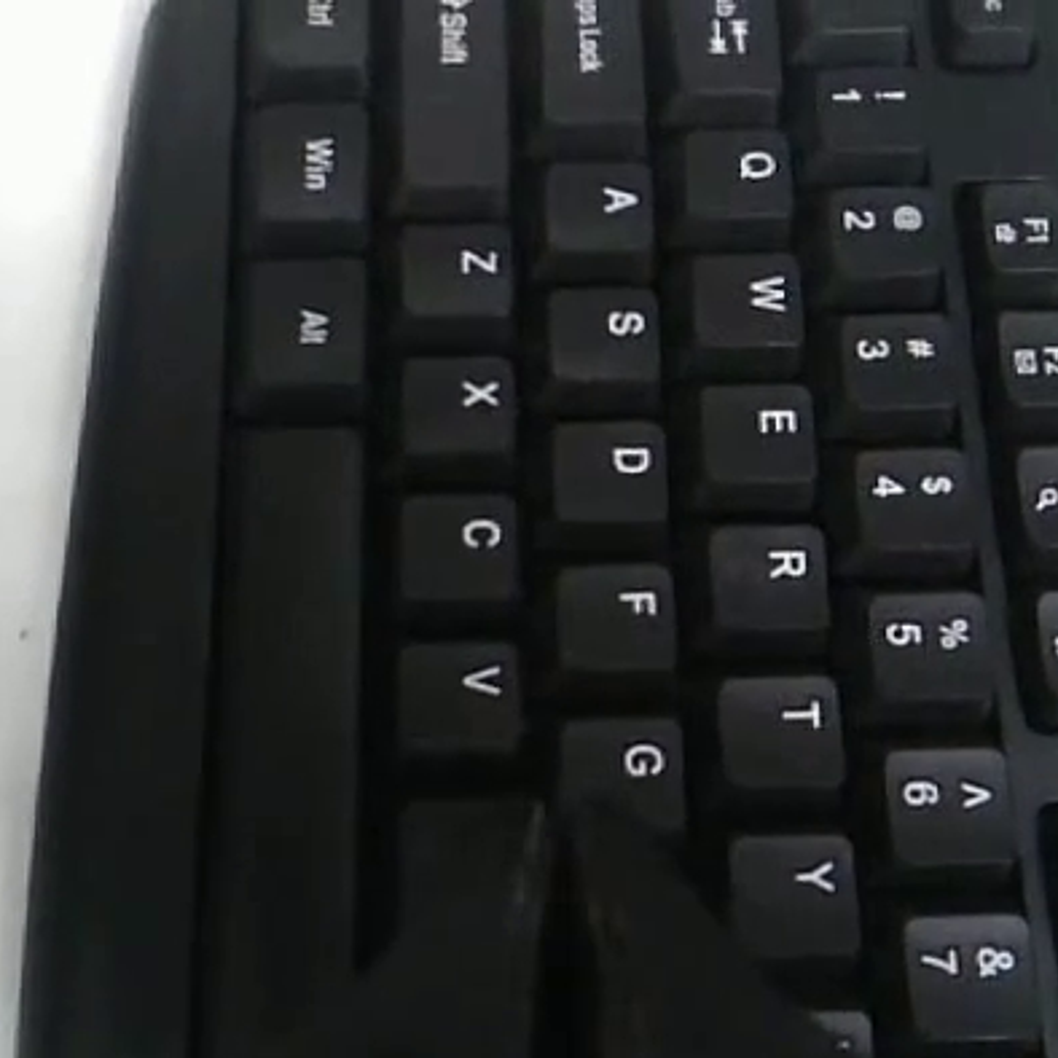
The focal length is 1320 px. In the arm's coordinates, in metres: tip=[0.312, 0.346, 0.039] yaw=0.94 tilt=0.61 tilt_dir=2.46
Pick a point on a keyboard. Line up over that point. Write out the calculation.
Keyboard: pixel (637, 404)
Going straight down, the gripper lands at: (541, 956)
Offset right in the picture ≈ 0.012 m
Offset up in the picture ≈ 0.068 m
Picture right, in the arm's axes = (cos(yaw), sin(yaw)) = (cos(0.94), sin(0.94)) = (0.590, 0.808)
Picture up, in the arm's axes = (-sin(yaw), cos(yaw)) = (-0.808, 0.590)
Move = offset right * picture right + offset up * picture up = 0.012 * (0.590, 0.808) + 0.068 * (-0.808, 0.590) = (-0.048, 0.050) m
New position = tip + move = (0.312, 0.346) + (-0.048, 0.050) = (0.264, 0.396) m
Distance to move = sqrt((-0.048)^2 + 0.050^2) = 0.069 m
Already lined up (within 0.02 m)? 0.069 >= 0.02, so no
